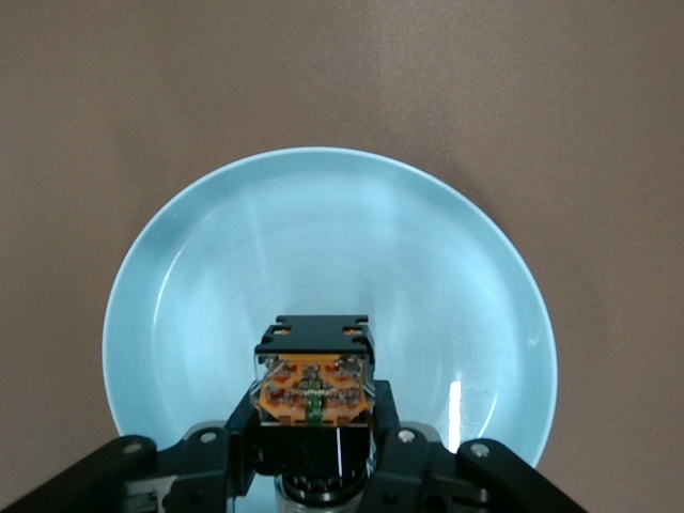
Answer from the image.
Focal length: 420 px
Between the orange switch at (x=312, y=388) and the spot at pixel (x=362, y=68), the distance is 12.4 cm.
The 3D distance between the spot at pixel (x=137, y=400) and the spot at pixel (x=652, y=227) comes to 23.2 cm.
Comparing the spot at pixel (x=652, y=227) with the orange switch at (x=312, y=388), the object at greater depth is the spot at pixel (x=652, y=227).
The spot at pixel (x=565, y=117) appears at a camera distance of 16.2 cm.
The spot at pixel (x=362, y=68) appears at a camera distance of 16.6 cm.
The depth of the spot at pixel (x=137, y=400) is 18.6 cm.
